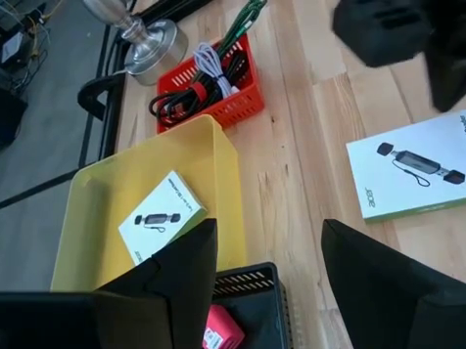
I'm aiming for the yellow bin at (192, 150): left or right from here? Left
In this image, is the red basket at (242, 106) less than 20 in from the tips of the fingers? Yes
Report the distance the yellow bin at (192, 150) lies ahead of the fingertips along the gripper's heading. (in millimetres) 333 mm
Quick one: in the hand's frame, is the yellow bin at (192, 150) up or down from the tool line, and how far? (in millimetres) Down 58 mm
